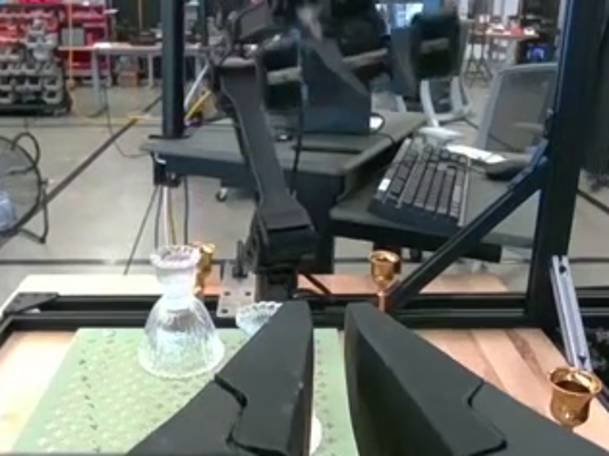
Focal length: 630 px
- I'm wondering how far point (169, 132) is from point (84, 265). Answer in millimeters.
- 1612 mm.
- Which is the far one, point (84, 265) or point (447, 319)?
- Point (84, 265).
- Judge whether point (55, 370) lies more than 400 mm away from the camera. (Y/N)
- Y.
